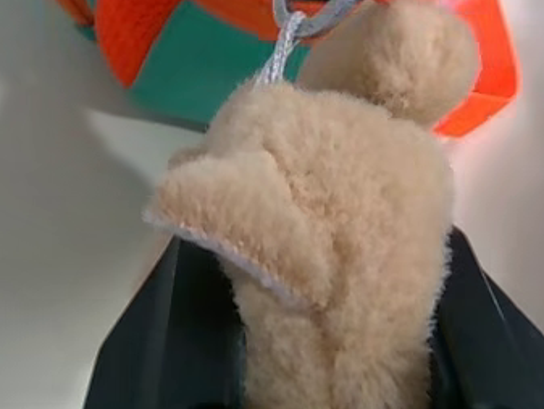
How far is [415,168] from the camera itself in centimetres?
6.8

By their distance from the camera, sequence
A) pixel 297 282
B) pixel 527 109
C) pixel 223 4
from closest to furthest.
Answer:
1. pixel 297 282
2. pixel 223 4
3. pixel 527 109

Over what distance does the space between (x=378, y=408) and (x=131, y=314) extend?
0.088 ft

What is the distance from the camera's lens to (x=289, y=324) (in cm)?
6.3

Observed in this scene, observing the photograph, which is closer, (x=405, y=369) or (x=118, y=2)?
(x=405, y=369)

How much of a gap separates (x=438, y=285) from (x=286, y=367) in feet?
0.06

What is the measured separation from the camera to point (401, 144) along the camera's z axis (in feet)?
0.23

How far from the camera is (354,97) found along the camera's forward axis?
0.07m

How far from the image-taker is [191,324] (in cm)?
6.4

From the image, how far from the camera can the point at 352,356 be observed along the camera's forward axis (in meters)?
0.06

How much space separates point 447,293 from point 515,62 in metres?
0.22

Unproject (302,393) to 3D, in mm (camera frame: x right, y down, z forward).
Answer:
(3, 18, 62)

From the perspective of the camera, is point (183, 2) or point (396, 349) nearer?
point (396, 349)

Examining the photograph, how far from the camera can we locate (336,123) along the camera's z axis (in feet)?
0.22

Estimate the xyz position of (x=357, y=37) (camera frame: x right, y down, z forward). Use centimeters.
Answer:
(1.1, -2.1, 7.8)

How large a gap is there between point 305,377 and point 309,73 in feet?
0.14

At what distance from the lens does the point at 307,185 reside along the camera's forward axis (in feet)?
0.21

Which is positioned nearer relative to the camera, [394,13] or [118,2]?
[394,13]

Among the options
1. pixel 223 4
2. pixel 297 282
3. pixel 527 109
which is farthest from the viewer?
pixel 527 109

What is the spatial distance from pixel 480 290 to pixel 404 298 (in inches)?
0.46

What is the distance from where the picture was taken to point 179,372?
5.9 cm

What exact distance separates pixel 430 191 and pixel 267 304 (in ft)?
0.07

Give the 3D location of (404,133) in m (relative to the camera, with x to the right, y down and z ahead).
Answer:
(0.015, -0.008, 0.071)
